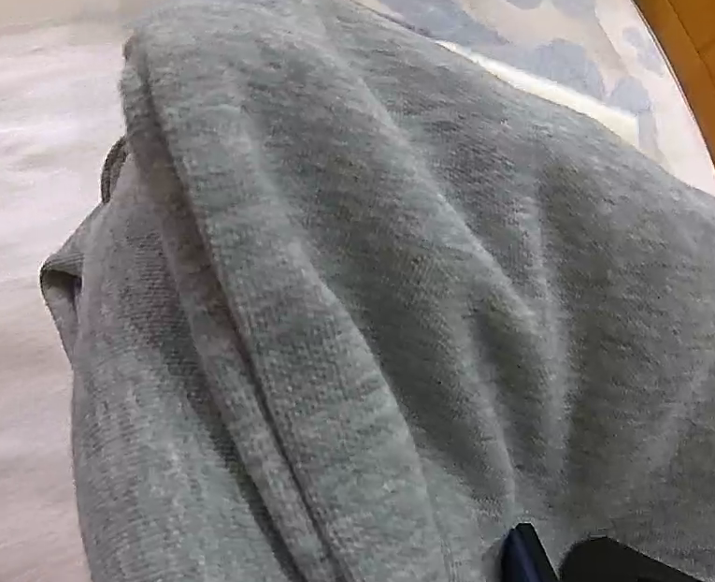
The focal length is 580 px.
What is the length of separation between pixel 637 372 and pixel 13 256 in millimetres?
385

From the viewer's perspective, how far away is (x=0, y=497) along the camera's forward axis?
0.969 ft

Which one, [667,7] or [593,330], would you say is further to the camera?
[667,7]

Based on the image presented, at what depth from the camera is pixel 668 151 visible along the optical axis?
702mm

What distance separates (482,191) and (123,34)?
466mm

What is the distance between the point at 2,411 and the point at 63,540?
0.092 meters

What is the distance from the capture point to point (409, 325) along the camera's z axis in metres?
0.091

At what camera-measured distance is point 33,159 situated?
0.377m

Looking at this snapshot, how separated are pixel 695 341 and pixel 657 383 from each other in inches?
0.54

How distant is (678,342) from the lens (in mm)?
110

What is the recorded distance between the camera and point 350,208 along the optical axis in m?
0.090

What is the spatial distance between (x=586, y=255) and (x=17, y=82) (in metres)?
0.472

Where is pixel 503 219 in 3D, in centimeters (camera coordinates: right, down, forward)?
(2.8, -1.4, 10.8)

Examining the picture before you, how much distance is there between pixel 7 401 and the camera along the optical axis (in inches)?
12.54

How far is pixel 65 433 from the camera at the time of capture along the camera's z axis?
0.333 metres

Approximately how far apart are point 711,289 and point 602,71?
27.85 inches

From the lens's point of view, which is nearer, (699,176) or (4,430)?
(4,430)

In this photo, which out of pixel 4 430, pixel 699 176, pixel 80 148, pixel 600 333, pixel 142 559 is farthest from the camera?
pixel 699 176

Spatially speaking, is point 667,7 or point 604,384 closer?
point 604,384

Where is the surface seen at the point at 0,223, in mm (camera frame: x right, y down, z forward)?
(-253, -58, 350)

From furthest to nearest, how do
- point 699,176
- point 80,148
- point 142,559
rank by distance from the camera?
point 699,176
point 80,148
point 142,559

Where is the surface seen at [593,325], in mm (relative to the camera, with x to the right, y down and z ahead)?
(48, 6, 110)

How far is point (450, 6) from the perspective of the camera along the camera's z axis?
62.0 cm
